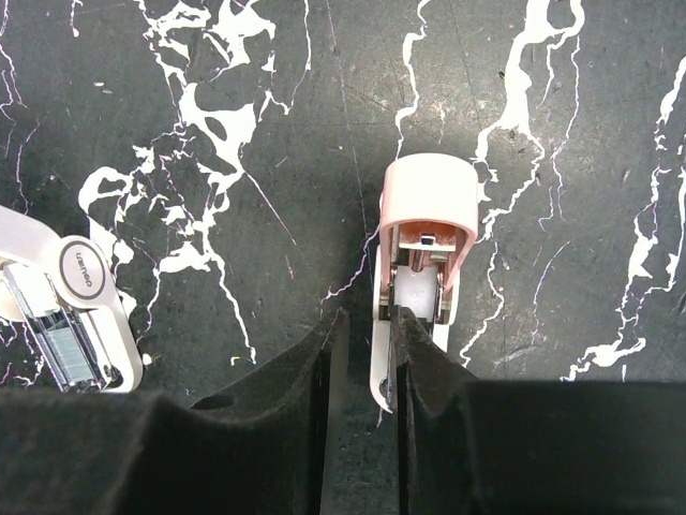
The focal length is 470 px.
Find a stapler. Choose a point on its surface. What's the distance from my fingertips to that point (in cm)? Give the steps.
Where the fingertips would meet: at (366, 317), depth ≈ 14.9 cm
Stapler: at (41, 273), depth ≈ 15.4 cm
Forward = object depth - fingertip depth = 15.4 - 14.9 = 0.5 cm
Right of the fingertips ≈ -10.9 cm
Down from the fingertips ≈ -1.4 cm
Straight-line distance = √(forward² + right² + down²) = √(0.5² + (-10.9)² + (-1.4)²) = 11.0 cm
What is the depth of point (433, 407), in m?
0.066
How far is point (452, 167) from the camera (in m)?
0.097
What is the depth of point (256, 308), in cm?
17.7
